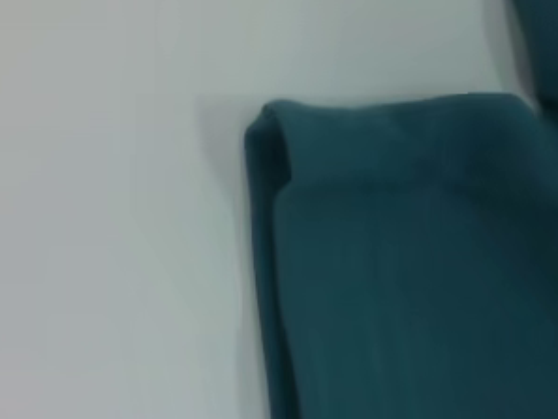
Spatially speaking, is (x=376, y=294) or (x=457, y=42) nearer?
(x=376, y=294)

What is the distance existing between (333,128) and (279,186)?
0.018 metres

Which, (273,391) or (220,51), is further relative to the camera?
(220,51)

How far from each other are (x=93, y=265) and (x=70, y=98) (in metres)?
0.037

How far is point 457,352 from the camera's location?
23.4 centimetres

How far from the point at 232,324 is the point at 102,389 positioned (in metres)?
0.029

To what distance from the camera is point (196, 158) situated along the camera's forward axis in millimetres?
236

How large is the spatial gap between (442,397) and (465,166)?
0.055 m

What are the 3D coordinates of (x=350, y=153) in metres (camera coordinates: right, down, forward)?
(0.015, -0.012, 0.244)

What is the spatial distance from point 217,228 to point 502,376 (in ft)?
0.219

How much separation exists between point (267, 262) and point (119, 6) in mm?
64

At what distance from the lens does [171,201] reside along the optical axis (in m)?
0.230

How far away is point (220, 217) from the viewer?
9.11 inches

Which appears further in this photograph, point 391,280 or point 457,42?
point 457,42

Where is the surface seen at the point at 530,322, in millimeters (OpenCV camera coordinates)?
(54, 24, 243)

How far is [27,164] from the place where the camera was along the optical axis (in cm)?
22.4

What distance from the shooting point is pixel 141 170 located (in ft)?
0.758

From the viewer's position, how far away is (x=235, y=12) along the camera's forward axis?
10.12 inches

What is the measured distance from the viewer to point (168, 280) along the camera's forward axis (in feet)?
0.726

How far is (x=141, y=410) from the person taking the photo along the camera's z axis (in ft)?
0.681

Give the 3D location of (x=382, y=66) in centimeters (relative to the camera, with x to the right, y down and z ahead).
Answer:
(2.3, -3.2, 26.3)
